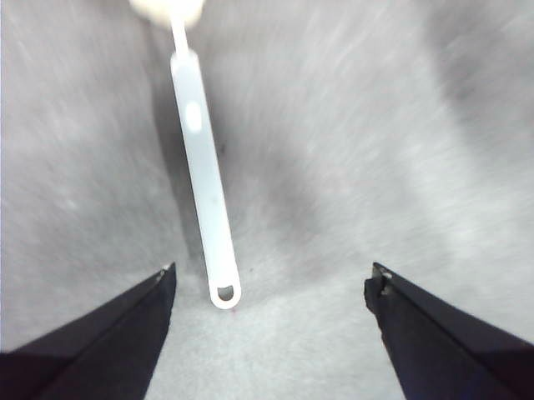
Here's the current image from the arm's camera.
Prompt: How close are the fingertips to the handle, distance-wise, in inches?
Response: 5.1 in

